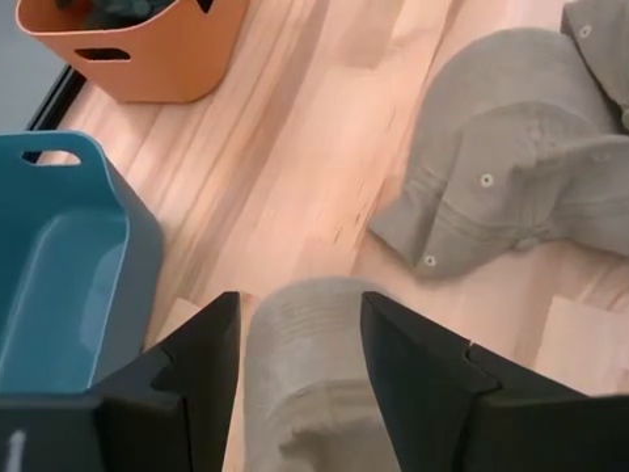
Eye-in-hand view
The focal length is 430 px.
> Which way, right or left, must a person slide the tan hat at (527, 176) in this image to put it in line with the gripper?
Left.
> Compare the blue bin at (5, 312) and the orange bin at (157, 60): which one is farther from the gripper's fingertips?
The blue bin.
> If the tan hat stays put, does the blue bin at (5, 312) need a nudge closer to the camera or farther from the camera to meet it?
Closer.
> Up or down in the image: which way must the orange bin at (157, 60) move to reach the tan hat?
Down.
